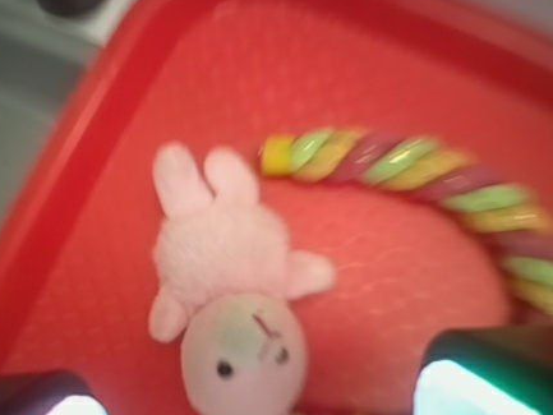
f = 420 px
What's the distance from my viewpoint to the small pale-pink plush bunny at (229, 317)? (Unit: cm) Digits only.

9.9

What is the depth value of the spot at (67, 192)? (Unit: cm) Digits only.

14.3

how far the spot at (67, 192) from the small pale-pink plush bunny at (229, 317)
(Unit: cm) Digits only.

8.2

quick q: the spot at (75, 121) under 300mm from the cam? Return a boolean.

True

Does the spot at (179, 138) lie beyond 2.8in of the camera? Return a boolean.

True

